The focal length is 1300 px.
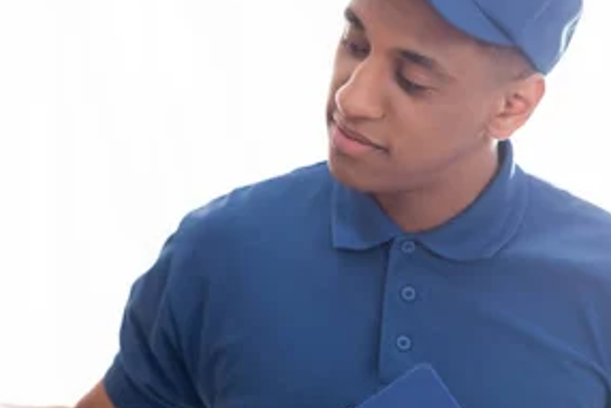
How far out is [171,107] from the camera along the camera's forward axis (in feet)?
9.06

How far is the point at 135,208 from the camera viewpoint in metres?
2.76

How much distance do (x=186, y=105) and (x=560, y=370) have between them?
66.1 inches

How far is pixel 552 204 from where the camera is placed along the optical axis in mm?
1297

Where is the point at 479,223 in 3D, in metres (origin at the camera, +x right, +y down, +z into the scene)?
(0.17, 0.02, 1.25)

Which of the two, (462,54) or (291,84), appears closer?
(462,54)

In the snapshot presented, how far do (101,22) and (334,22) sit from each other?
495mm

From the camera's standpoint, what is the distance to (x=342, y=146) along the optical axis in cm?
119

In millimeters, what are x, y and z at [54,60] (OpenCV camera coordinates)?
(-534, -304, 2760)

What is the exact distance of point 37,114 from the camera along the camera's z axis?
9.05 feet

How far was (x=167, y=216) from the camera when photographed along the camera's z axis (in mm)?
2771

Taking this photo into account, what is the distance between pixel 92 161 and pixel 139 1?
35 cm

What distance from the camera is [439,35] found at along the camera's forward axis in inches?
46.9

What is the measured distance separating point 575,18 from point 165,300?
484 mm

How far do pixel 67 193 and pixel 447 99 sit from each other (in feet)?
5.51

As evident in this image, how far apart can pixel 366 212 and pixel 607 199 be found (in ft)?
5.32

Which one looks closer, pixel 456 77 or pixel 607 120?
pixel 456 77

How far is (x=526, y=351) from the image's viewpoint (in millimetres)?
1203

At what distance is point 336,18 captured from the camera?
2784mm

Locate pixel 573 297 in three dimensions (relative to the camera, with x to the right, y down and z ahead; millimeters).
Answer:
(253, 89, 1223)

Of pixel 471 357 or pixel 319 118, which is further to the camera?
pixel 319 118
